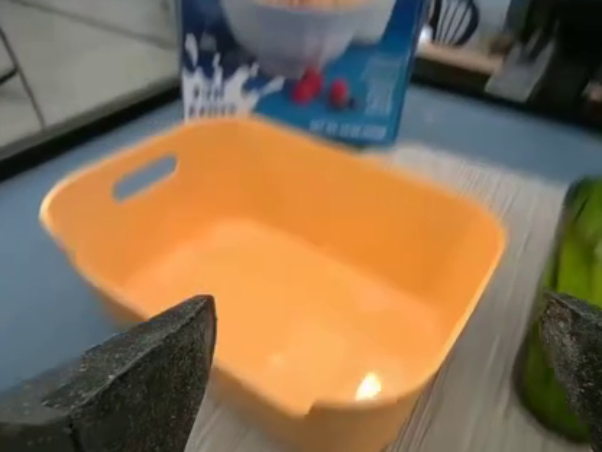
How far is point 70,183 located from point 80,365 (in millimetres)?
196

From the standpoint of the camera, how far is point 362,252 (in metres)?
0.29

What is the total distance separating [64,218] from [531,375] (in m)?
0.24

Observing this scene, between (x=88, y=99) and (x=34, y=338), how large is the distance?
7.762ft

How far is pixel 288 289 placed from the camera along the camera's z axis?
289 mm

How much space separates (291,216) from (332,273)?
0.156 feet

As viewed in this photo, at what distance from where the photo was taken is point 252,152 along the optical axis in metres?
0.31

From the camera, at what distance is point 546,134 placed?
0.48m

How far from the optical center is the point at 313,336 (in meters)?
0.26

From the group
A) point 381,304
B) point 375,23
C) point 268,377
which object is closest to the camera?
point 268,377

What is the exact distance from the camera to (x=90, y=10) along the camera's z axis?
3529mm

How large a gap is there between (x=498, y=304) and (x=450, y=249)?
6.5 centimetres

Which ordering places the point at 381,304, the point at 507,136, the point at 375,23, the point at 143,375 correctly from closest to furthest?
the point at 143,375, the point at 381,304, the point at 375,23, the point at 507,136

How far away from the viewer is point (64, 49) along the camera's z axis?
9.428 ft

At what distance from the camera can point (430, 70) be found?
57.5 centimetres

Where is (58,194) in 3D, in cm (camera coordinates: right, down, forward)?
(-11.8, -1.5, 23.8)

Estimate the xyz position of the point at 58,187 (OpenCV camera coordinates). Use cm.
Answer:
(-11.9, -1.9, 24.0)

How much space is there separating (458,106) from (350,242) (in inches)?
12.40

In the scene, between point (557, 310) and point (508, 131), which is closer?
point (557, 310)

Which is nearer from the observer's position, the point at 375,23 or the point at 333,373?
the point at 333,373

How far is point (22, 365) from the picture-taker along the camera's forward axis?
247 millimetres

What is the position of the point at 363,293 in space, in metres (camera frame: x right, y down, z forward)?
(0.039, 0.042, 0.287)

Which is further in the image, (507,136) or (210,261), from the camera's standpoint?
(507,136)
